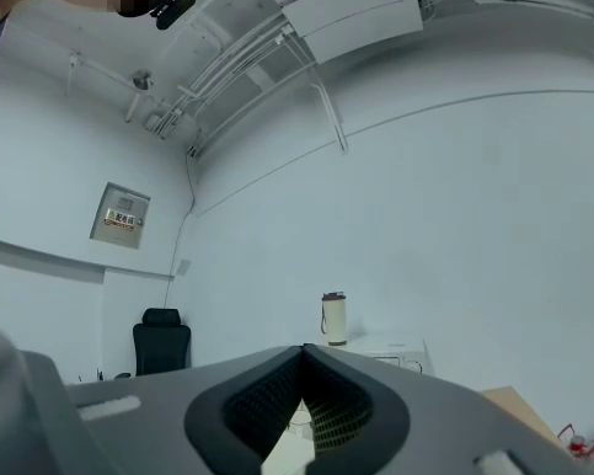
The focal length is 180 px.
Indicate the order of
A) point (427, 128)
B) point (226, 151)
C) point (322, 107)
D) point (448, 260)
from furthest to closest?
point (226, 151) > point (322, 107) > point (427, 128) > point (448, 260)

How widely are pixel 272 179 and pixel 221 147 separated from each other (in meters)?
1.20

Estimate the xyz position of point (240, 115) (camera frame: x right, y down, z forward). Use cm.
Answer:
(-61.3, -133.2, 181.8)

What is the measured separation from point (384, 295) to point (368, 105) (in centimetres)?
118.8

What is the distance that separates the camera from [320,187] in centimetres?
109.1

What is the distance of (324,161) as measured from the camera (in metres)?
1.13

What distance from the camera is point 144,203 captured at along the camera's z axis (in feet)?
5.34

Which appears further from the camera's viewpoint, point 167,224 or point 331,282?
point 167,224

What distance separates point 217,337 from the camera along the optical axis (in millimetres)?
1276

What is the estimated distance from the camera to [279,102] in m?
1.66

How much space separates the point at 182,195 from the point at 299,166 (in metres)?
1.55

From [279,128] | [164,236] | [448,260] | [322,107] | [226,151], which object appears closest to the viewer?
[448,260]

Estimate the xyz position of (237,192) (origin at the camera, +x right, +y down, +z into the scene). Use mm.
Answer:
(-512, -395, 1579)

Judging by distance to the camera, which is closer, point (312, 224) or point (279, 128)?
point (312, 224)

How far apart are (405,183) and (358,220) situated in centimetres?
29.4

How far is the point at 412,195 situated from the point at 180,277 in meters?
2.11

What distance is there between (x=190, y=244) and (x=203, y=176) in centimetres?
86.3

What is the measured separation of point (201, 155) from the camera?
7.310 feet

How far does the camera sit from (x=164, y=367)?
3.895 feet

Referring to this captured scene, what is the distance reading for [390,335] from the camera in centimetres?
66.4

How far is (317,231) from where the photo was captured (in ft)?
3.34

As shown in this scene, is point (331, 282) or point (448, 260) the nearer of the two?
point (448, 260)

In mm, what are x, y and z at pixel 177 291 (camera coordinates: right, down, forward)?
(-1244, 530, 1698)
